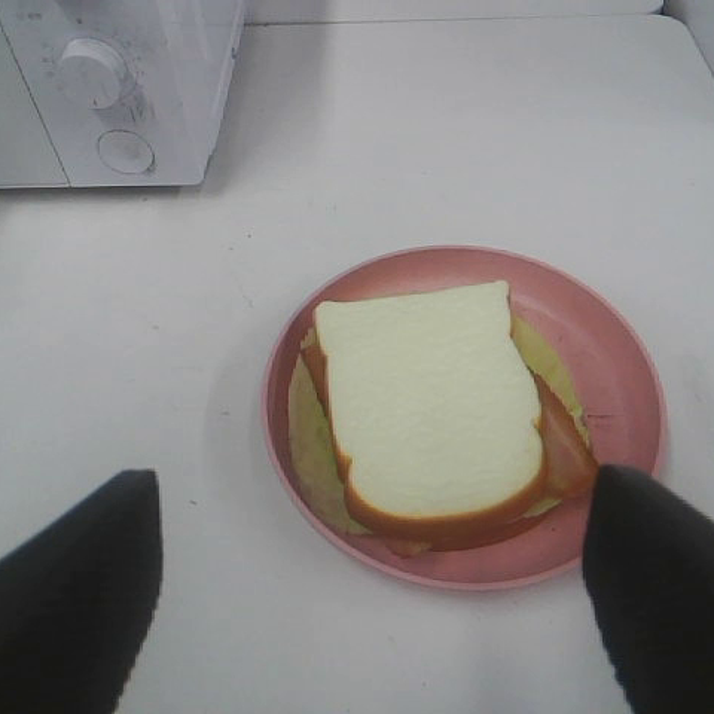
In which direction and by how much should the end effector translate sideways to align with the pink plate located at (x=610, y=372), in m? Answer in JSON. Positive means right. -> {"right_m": 0.135}
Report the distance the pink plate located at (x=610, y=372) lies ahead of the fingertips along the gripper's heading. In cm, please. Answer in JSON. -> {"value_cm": 26.7}
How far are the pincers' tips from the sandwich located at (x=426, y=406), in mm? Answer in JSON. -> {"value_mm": 230}
